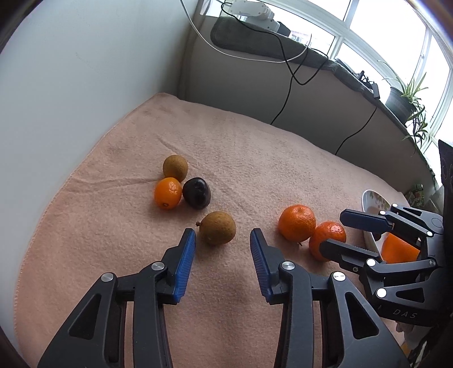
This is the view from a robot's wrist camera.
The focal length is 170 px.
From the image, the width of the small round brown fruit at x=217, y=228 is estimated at 27 mm.
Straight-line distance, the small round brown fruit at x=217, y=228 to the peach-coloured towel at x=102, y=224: 93 mm.
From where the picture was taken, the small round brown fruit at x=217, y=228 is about 120 mm away.
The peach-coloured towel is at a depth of 114 mm.
